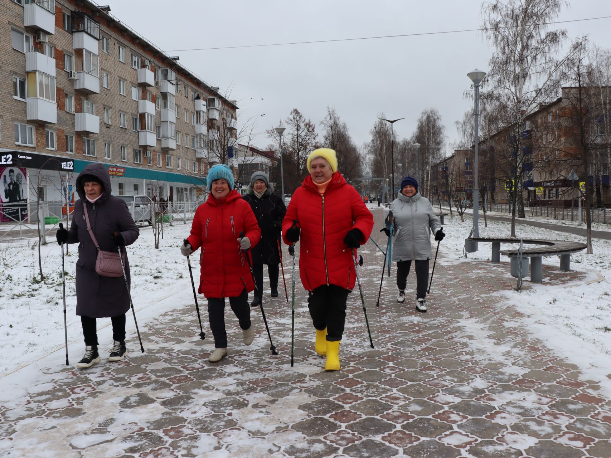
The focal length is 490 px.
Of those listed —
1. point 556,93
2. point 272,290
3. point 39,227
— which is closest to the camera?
point 272,290

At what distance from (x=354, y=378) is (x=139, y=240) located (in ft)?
44.4

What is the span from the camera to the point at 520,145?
76.5 feet

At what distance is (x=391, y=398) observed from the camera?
3739 mm

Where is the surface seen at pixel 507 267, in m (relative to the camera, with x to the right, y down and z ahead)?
(4.55, 0.87, 10.97)

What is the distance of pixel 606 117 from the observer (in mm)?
34461

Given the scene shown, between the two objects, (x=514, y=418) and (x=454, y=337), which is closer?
(x=514, y=418)

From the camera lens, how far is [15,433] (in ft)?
10.5

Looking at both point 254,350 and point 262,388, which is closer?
point 262,388

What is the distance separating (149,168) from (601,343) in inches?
1531

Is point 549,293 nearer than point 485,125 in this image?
Yes

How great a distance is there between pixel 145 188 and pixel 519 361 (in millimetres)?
37684

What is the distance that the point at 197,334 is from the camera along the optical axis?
573 cm

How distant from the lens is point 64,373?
4.41m

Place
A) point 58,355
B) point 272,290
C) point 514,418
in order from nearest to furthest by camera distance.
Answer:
point 514,418 → point 58,355 → point 272,290

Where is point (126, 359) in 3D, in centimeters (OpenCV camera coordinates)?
(-176, 129, 478)

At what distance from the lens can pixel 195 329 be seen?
19.6 feet

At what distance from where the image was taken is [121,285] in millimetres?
4641

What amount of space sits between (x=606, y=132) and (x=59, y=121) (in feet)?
115

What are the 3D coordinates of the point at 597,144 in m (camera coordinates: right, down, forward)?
(9.39, -2.72, 15.65)

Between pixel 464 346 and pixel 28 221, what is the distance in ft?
48.2

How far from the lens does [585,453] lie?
2.85 meters

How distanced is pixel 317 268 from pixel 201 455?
1867 mm
